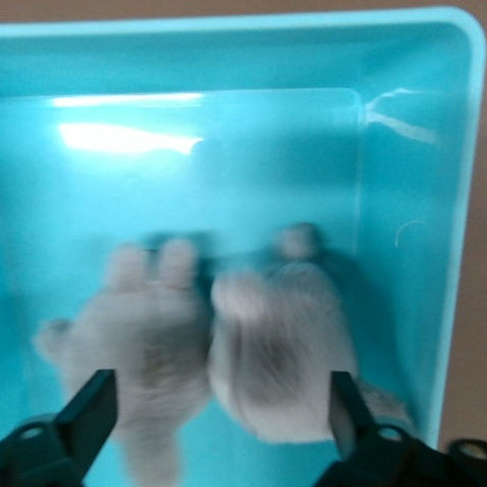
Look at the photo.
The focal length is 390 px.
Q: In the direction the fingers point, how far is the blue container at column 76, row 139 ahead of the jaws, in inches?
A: The blue container at column 76, row 139 is 2.9 in ahead.
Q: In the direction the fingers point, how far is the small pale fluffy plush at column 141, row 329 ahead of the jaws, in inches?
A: The small pale fluffy plush at column 141, row 329 is 1.2 in ahead.
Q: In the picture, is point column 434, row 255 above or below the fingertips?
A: In the picture, point column 434, row 255 is above the fingertips.
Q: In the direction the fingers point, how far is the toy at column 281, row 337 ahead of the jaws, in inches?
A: The toy at column 281, row 337 is 0.7 in ahead.
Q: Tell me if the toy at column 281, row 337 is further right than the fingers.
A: yes
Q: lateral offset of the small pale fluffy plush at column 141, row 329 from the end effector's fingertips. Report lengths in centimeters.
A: About 4.2 cm to the left.
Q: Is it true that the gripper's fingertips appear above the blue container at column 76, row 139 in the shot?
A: No.
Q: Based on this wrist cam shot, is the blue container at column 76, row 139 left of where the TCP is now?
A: yes
